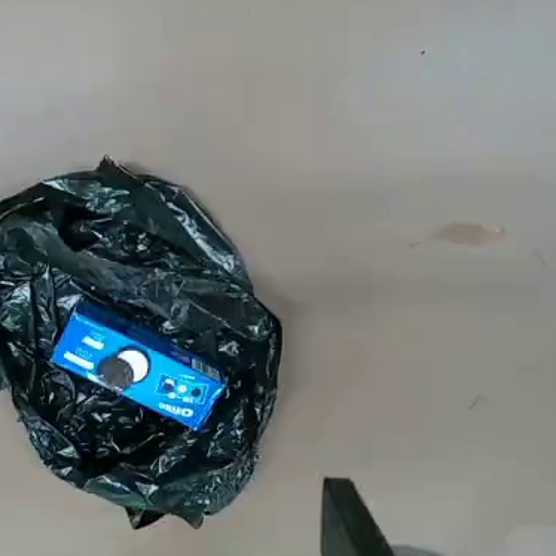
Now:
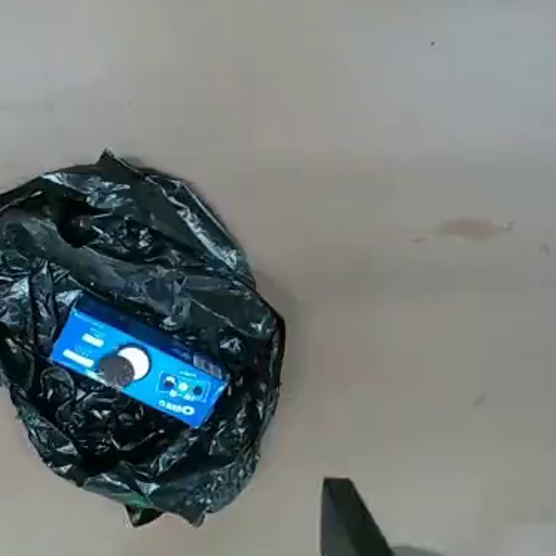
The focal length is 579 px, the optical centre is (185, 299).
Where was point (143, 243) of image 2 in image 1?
[141, 246]
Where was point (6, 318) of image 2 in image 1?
[8, 322]
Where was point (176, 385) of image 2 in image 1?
[175, 387]
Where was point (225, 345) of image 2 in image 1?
[223, 349]
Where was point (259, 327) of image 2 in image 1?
[256, 329]
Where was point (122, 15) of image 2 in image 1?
[121, 26]
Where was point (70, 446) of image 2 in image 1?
[71, 449]
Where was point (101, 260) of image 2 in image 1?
[101, 264]
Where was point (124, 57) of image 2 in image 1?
[123, 66]
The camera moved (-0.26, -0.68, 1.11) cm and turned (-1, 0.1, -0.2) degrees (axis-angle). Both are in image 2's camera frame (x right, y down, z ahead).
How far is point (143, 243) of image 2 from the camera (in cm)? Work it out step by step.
In image 1: (141, 246)
Lens distortion: small
Corrected for the turn = (141, 246) rotated by (1, -0.1, 0.2) degrees = (140, 236)
Shift in y = 236 - 243 = -7 px, too small to triangulate
Depth ≈ 51.9 cm
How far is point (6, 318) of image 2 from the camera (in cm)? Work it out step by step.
In image 1: (8, 322)
Lens distortion: small
Corrected for the turn = (8, 322) rotated by (1, -0.1, 0.2) degrees = (7, 311)
Shift in y = 311 - 318 = -7 px, too small to triangulate
Depth ≈ 61.2 cm
